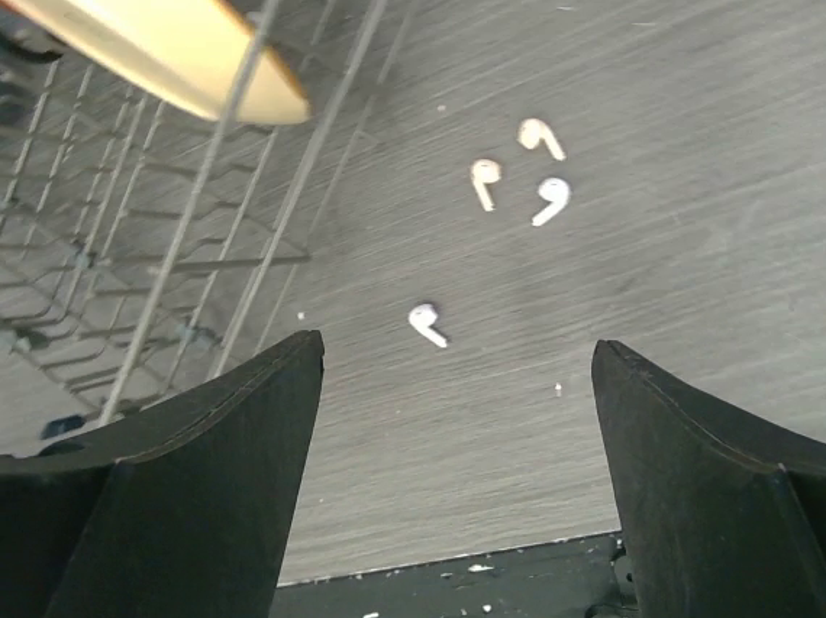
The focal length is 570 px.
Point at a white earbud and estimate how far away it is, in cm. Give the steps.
Location: (555, 188)
Opposite edges: (548, 220), (556, 179)
Size in pixels = sqrt((556 - 548)^2 + (220 - 179)^2) = 42 px
True size: about 2.6 cm
Depth = focal length * true size / size in pixels = 570 * 2.6 / 42 = 35.3 cm
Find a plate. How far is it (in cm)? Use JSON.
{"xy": [123, 3], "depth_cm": 21.9}
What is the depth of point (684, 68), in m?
0.331
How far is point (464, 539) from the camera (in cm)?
39.0
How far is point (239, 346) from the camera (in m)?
0.428
